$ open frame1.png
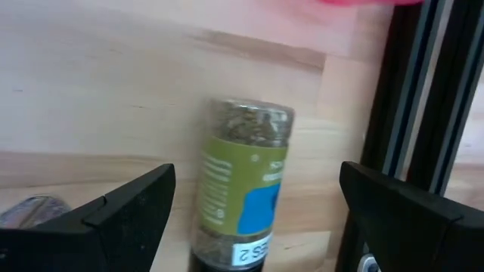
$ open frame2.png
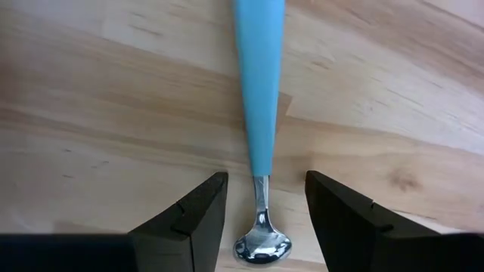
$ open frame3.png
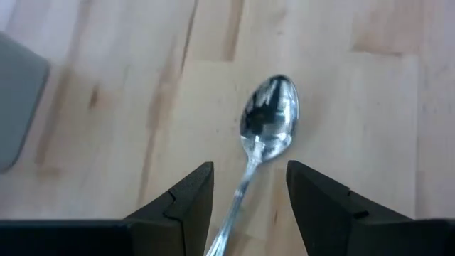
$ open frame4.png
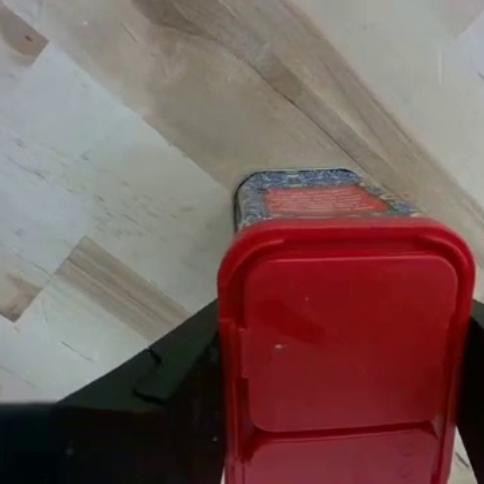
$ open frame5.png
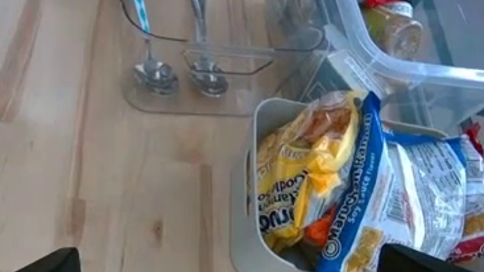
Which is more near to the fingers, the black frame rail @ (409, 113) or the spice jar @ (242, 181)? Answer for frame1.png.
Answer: the spice jar
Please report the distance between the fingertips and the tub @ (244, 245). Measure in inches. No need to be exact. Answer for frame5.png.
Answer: ~9 inches
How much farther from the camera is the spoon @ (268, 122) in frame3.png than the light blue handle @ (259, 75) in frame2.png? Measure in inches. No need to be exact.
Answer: 3 inches
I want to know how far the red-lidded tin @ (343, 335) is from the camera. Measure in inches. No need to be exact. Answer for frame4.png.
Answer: ~3 inches
